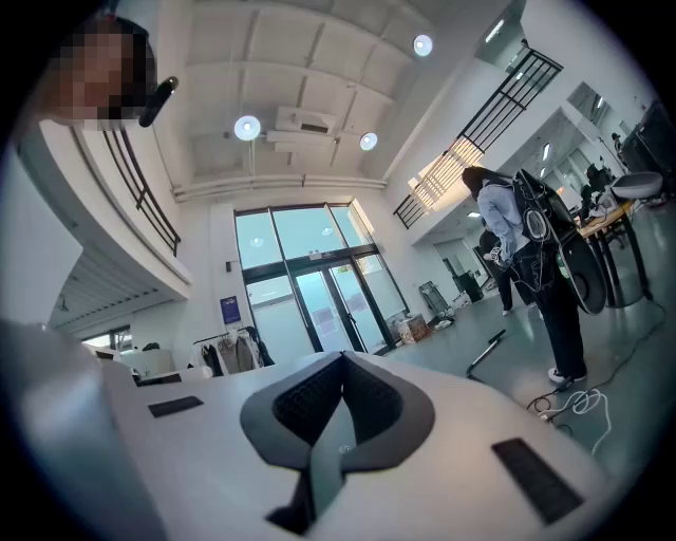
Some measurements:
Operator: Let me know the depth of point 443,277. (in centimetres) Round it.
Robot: Approx. 489 centimetres.
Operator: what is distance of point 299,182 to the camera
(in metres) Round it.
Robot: Approx. 3.92 metres.
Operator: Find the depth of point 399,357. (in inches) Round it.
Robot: Approx. 108 inches.
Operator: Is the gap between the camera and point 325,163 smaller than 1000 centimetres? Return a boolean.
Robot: True
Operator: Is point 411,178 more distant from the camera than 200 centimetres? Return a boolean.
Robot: True
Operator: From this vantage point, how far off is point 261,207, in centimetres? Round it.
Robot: Approx. 377 centimetres.
